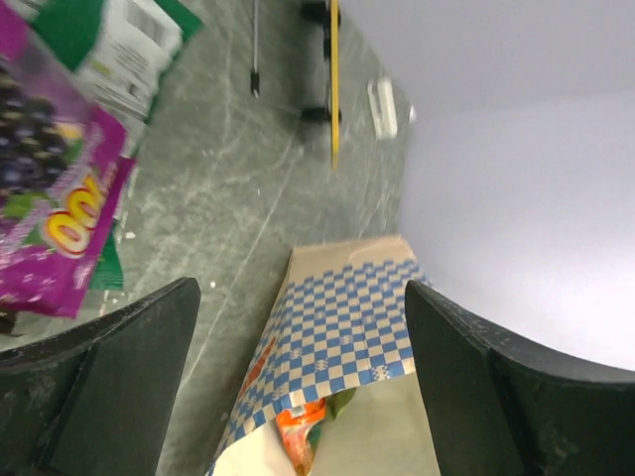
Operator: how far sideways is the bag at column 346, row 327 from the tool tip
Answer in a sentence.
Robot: The left/right gap between the gripper fingers and the bag at column 346, row 327 measures 1.0 inches to the right.
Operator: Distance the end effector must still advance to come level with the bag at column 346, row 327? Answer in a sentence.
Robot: Projected onto the approach axis, the distance from the fingertips to the bag at column 346, row 327 comes to 3.4 inches.
